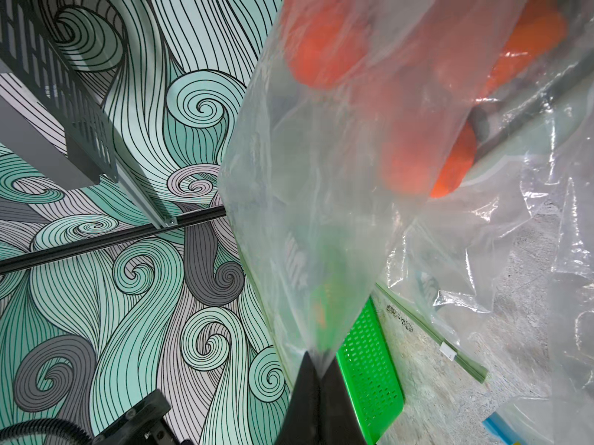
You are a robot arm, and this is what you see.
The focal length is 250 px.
Measured from the camera, the spot at pixel 314,356 is 88 mm away.
The spot at pixel 150,342 appears at a camera distance of 710 mm.
Measured from the camera, the spot at pixel 550,316 is 171 mm away.
Of the spot at pixel 132,183 and the spot at pixel 183,403, the camera is closer to the spot at pixel 132,183.
The vector from the spot at pixel 150,342 to the spot at pixel 314,356 has a length of 783 mm.
